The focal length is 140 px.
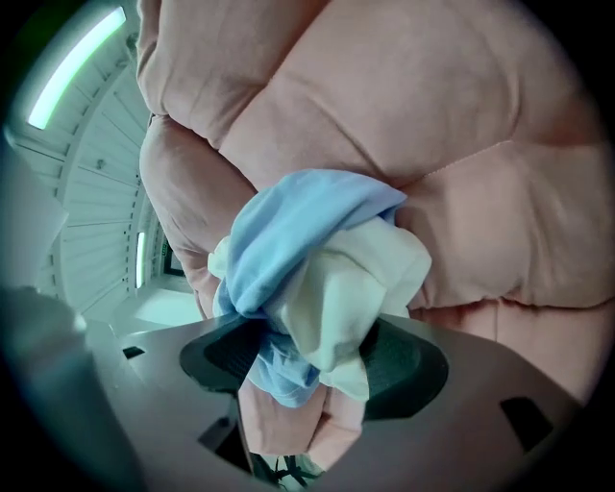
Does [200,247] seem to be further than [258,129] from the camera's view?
Yes

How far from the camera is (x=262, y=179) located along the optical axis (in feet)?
0.493

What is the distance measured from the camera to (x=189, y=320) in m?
2.369

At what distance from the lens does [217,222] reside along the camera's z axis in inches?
6.61

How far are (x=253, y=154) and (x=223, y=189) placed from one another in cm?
6.2

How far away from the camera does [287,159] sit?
12.0cm

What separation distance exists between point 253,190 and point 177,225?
125 millimetres

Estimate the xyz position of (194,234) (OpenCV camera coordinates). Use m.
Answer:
(-0.156, -0.012, 0.170)

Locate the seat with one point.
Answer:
[461,144]

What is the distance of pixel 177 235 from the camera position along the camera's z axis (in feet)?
0.564

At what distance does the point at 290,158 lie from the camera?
119 mm

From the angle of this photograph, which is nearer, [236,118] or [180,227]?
[236,118]

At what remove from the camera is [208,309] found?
0.185 meters

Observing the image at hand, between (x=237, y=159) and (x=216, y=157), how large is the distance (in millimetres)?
39

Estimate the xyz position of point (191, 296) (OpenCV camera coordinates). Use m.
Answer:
(-3.158, 1.436, 3.203)

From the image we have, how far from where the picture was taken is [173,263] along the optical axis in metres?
3.647

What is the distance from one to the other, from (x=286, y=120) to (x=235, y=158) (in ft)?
0.273

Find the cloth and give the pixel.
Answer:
(317, 279)
